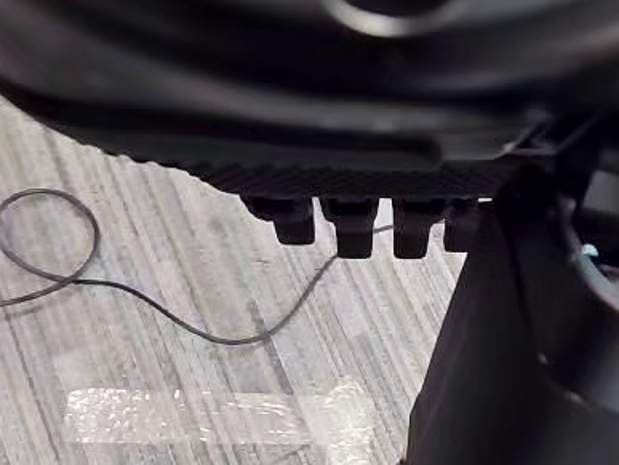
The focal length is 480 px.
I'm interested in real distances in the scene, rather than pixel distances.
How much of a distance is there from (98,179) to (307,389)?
387mm

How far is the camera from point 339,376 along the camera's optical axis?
2.092 ft

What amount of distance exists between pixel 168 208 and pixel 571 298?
67.0cm

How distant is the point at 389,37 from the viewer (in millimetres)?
49

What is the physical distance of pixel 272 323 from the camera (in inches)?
25.54

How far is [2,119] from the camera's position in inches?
27.56

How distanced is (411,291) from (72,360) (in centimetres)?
44.3

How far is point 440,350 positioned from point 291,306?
1.953 ft

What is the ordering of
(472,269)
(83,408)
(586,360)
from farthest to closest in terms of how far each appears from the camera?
(83,408) > (472,269) > (586,360)

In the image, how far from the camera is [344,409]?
0.625 m

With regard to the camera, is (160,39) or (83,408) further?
(83,408)

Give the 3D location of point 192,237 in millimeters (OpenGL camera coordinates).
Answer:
(-152, -9, -674)

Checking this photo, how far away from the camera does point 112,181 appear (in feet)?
2.253

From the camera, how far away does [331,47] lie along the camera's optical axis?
5.1cm

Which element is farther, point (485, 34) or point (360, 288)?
point (360, 288)

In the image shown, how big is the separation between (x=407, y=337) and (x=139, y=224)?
0.391 metres

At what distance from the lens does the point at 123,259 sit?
0.657m

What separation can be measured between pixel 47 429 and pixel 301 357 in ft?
0.994

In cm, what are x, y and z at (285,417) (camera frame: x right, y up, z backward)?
(-3.2, -24.4, -61.6)

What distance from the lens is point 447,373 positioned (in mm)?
63

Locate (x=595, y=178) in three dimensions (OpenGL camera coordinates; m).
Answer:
(0.032, 0.006, -0.051)

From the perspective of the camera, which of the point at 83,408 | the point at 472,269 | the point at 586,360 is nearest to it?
the point at 586,360

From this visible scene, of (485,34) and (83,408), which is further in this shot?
(83,408)
